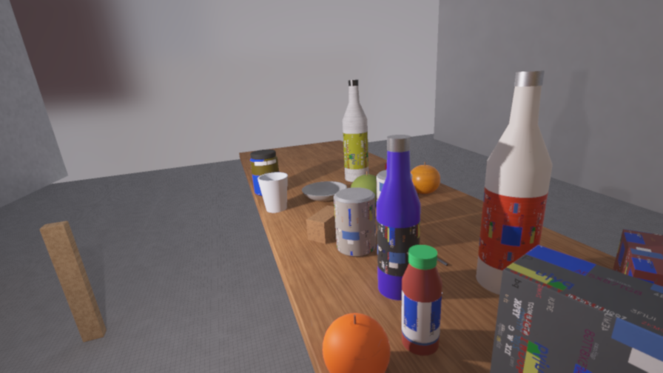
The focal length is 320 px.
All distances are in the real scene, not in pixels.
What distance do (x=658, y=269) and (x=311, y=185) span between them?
0.703m

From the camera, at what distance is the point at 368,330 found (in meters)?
0.325

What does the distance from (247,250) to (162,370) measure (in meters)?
0.941

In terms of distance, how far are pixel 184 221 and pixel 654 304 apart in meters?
2.896

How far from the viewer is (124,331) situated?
4.943ft

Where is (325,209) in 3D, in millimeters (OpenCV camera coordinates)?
(-13, 49, 679)

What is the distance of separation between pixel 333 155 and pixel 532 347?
3.775ft

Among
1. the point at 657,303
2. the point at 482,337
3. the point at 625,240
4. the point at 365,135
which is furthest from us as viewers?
the point at 365,135

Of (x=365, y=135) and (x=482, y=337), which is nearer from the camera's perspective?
(x=482, y=337)

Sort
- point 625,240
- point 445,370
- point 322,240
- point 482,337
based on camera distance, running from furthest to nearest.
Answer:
point 322,240
point 625,240
point 482,337
point 445,370

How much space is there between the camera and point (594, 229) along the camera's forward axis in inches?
84.36

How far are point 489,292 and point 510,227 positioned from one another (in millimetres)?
108

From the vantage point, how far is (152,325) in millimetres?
1533

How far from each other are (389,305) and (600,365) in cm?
26.8

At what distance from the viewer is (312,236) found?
2.107ft

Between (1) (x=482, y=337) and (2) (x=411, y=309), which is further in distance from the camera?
(1) (x=482, y=337)

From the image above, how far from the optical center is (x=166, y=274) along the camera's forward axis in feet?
6.372

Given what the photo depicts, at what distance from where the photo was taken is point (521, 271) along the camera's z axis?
0.797 ft

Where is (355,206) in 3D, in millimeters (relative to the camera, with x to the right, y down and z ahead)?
(41, 33, 544)

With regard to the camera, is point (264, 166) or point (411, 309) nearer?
point (411, 309)

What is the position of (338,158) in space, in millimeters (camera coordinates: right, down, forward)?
(29, -117, 1312)

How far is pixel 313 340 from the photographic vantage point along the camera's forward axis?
0.401m

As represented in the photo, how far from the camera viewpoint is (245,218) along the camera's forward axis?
2684 mm
